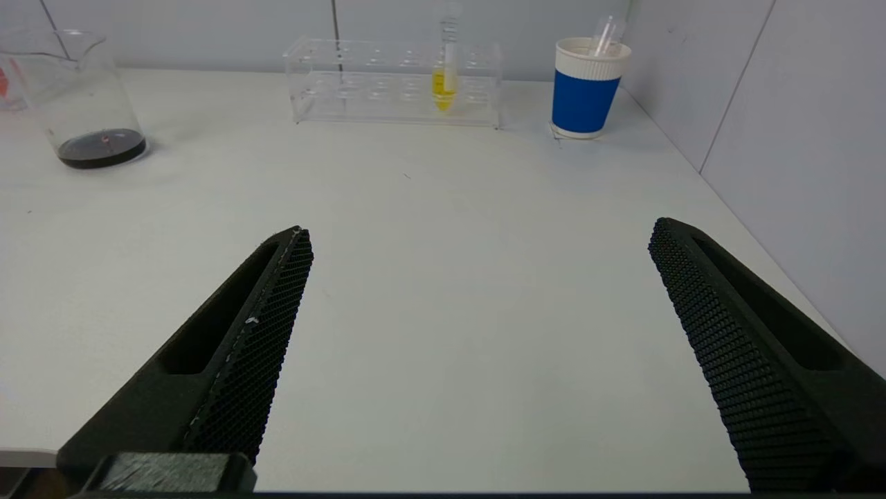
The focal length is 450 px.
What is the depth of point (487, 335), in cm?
28.2
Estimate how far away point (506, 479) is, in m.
0.213
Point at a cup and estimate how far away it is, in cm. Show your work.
Pixel: (589, 73)
Opposite edges: (587, 138), (594, 39)
Size in the image = √((594 - 587)² + (138 - 39)²) = 99 px
Real size ≈ 10.9 cm
Depth = focal length · real size / size in the image = 450 · 10.9 / 99 = 49.5 cm
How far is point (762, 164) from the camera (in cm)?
36.2
